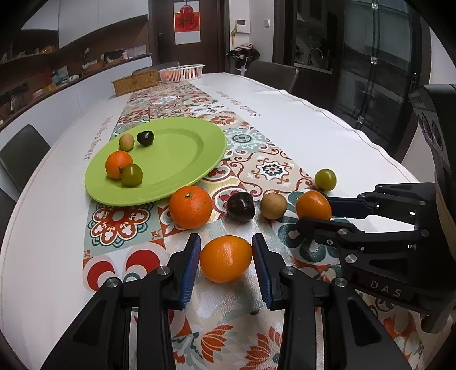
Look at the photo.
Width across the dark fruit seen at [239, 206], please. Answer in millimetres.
25 millimetres.
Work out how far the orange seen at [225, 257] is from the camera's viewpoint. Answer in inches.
4.1 inches.
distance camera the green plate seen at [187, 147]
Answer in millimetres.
254 millimetres.
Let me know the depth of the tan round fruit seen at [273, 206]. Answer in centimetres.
15.4 centimetres.
